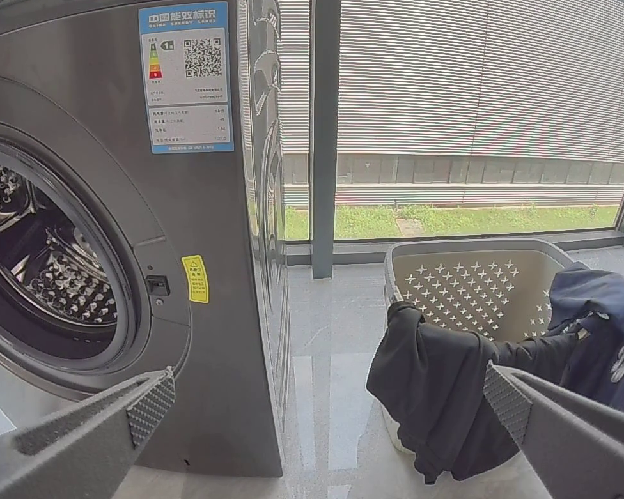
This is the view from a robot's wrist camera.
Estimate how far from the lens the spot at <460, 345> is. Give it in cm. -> 39.3 centimetres
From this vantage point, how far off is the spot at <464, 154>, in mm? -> 1073 millimetres
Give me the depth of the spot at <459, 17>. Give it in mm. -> 818 millimetres
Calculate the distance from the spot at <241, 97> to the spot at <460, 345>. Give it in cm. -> 37.5 centimetres
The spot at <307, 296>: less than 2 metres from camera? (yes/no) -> Yes
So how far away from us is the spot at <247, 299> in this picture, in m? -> 0.321 metres
